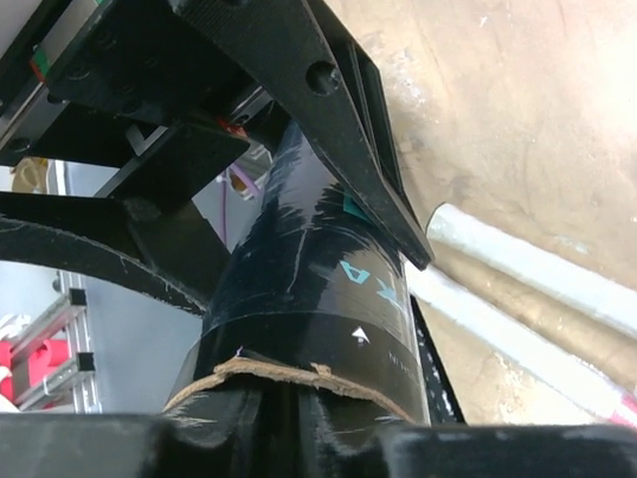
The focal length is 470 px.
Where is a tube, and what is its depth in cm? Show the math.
Pixel: (617, 306)
Edges: (537, 290), (554, 255)
Apparent size = √((554 − 537)² + (290 − 255)²) = 39 px
Real size ≈ 2.5 cm
Depth = focal length × real size / apparent size = 470 × 2.5 / 39 = 30.1 cm
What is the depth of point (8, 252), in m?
0.14
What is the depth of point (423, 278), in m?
0.36
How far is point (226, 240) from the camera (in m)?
0.53
